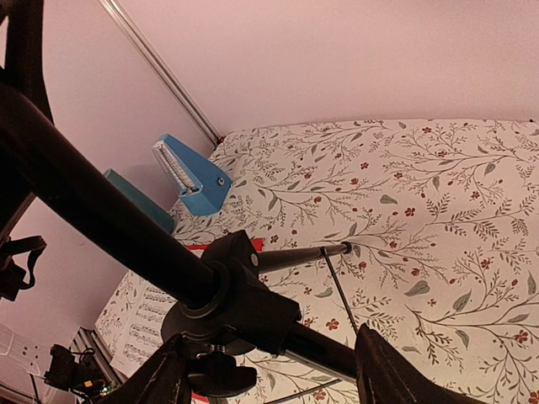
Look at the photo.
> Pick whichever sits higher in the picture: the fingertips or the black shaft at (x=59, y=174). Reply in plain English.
The black shaft at (x=59, y=174) is higher in the picture.
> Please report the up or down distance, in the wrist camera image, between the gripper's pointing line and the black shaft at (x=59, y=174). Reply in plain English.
Offset is 6.6 cm up.
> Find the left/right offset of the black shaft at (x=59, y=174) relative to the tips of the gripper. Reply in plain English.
Roughly 6.1 cm left.
